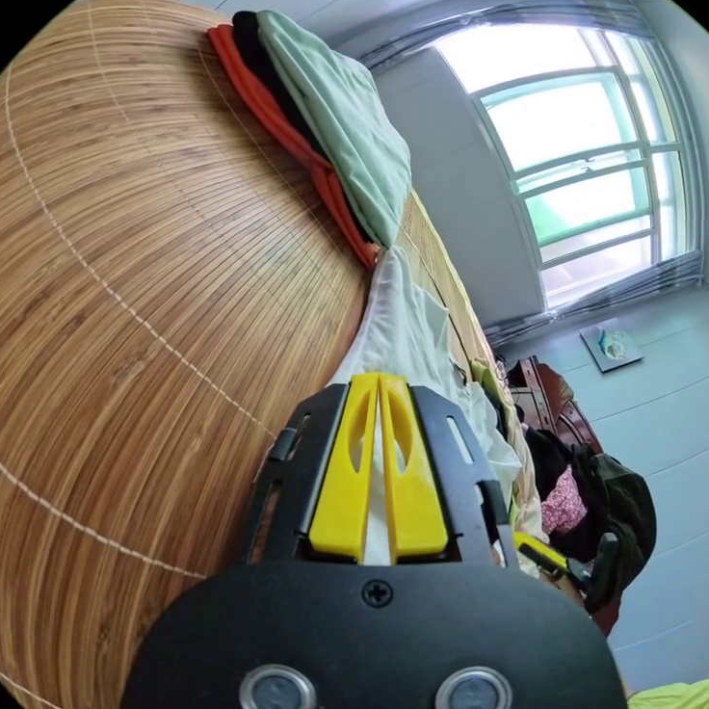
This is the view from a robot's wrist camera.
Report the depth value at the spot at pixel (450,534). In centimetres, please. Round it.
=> 6cm.
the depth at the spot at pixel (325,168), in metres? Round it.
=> 0.25m.
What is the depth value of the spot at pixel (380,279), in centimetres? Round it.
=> 28cm.
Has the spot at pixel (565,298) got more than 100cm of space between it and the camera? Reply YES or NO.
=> YES.
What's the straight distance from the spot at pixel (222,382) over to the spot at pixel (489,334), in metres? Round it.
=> 2.84m.
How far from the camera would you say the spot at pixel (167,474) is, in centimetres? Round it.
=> 8cm.
